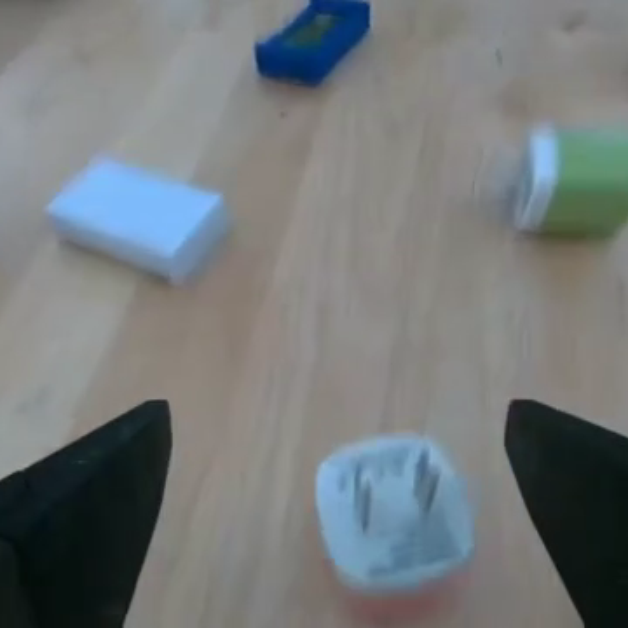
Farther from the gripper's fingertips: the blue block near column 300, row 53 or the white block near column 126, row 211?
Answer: The blue block
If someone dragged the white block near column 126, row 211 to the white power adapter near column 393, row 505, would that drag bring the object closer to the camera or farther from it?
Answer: Closer
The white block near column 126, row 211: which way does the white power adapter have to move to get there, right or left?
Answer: Left
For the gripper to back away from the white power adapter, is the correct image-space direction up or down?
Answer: Up
